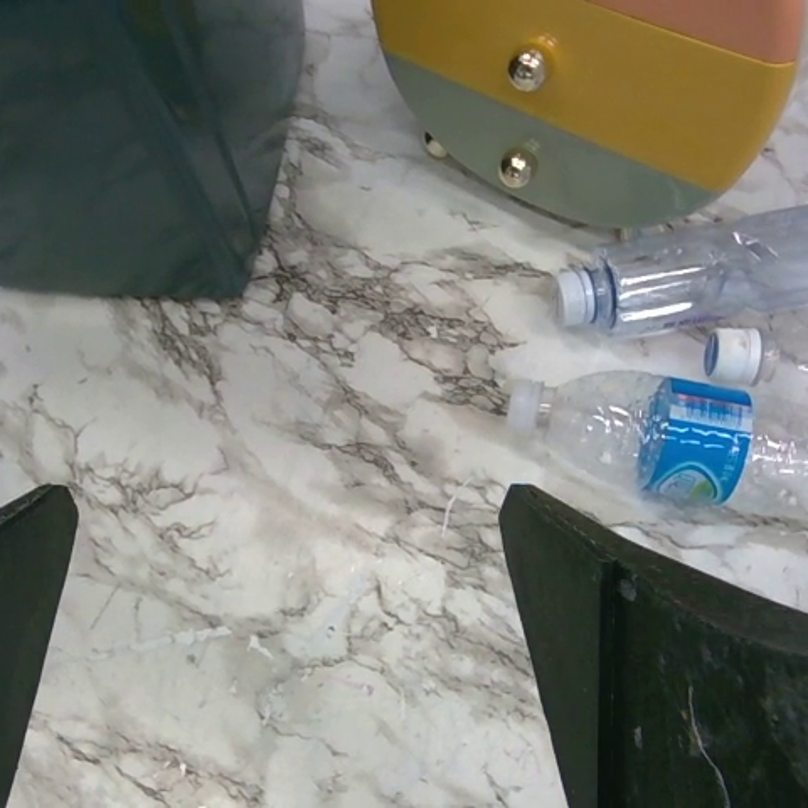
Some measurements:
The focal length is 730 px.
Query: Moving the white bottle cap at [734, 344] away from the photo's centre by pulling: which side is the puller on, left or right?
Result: Right
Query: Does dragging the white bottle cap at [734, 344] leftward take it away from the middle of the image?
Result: No
